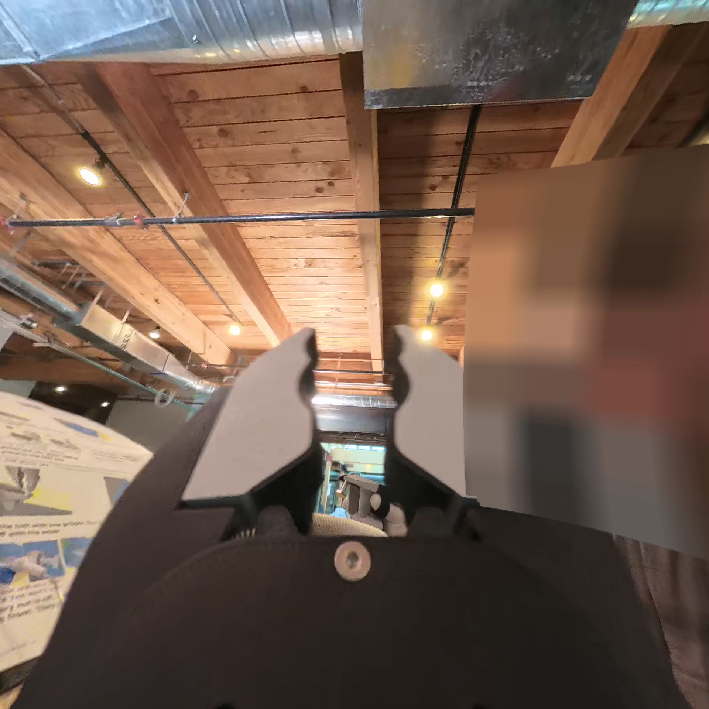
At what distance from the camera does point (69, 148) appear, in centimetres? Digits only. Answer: 209.9
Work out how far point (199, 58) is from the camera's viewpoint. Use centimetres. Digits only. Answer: 95.7
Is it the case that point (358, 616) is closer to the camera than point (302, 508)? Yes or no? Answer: yes
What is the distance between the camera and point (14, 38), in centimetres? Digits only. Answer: 92.5
